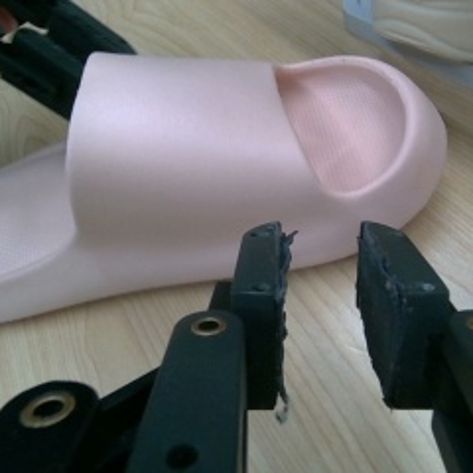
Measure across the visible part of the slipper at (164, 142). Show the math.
Physical size ≈ 9.2 cm
Edge pixels: (149, 58), (190, 281)
Size in pixels = √((190 − 149)² + (281 − 58)²) = 227 px
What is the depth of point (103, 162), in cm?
15.0
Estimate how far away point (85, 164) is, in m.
0.150
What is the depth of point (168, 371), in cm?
6.1
